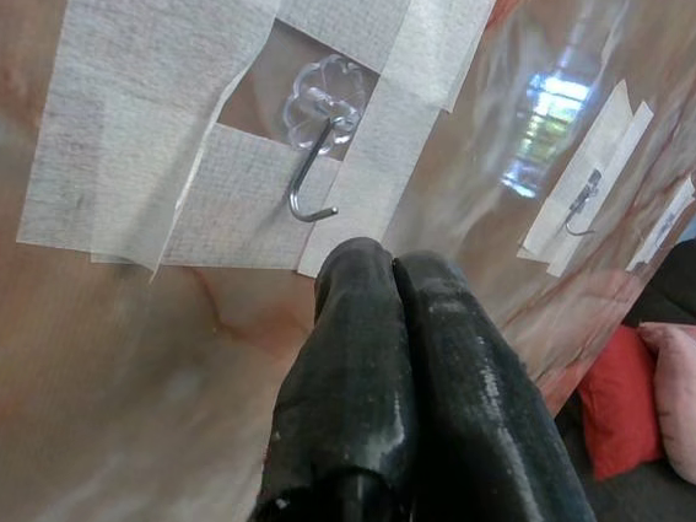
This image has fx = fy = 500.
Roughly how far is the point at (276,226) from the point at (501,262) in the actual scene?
Best guess: 14.8 cm.
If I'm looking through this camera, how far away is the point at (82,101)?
About 8.2 cm.
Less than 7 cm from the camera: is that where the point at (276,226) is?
no
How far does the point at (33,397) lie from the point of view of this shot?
Roughly 10.8 cm.
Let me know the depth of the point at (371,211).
Looks like 14.7 cm.
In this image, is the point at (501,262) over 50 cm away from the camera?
no
